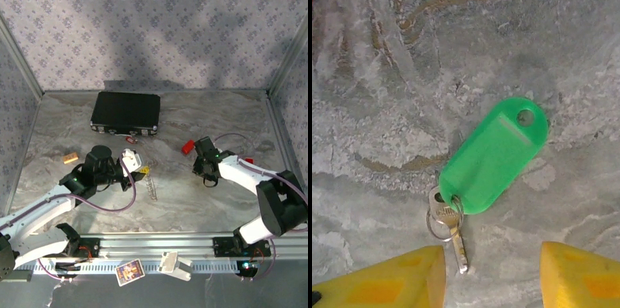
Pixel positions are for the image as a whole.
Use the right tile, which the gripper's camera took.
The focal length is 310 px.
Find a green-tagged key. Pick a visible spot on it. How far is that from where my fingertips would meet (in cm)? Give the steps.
Where the fingertips would meet: pixel (493, 259), depth ≈ 9.3 cm
Green-tagged key: pixel (492, 155), depth ≈ 11.0 cm
Ahead = object depth - fingertip depth = 11.0 - 9.3 = 1.7 cm
Right of the fingertips ≈ 0.0 cm
Down from the fingertips ≈ -3.1 cm
Total distance = √(ahead² + right² + down²) = √(1.7² + 0.0² + (-3.1)²) = 3.5 cm
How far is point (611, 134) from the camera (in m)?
0.105
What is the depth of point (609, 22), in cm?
10.1
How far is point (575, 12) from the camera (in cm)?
10.3
